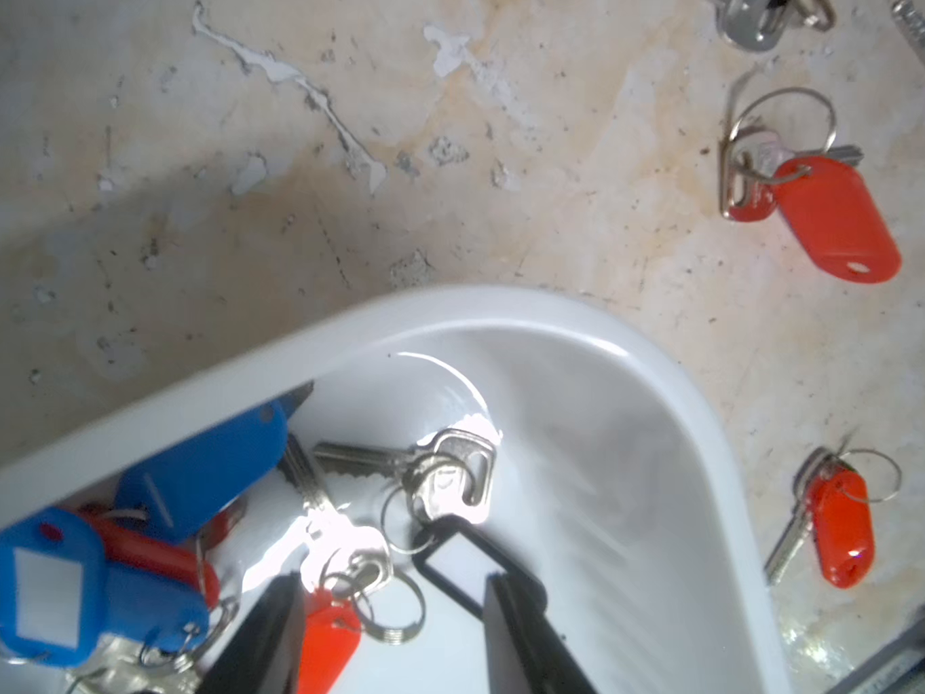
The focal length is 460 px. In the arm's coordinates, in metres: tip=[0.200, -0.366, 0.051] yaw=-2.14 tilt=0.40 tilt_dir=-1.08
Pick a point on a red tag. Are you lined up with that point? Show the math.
Red tag: pixel (827, 205)
Spot straight below the gripper: (382, 511)
Error right in the image ≈ 0.129 m
Error up in the image ≈ 0.080 m
Image right, in the arm's axes = (cos(yaw), sin(yaw)) = (cos(-2.14), sin(-2.14)) = (-0.539, -0.842)
Image up, in the arm's axes = (-sin(yaw), cos(yaw)) = (0.842, -0.539)
Move = error right × image right + error up × image up = 0.129 × (-0.539, -0.842) + 0.080 × (0.842, -0.539) = (-0.002, -0.152) m
Target = tip + move = (0.200, -0.366) + (-0.002, -0.152) = (0.198, -0.518) m
Distance to move = √((-0.002)² + (-0.152)²) = 0.152 m
Lined up (within 0.02 m)? 0.152 ≥ 0.02, so no
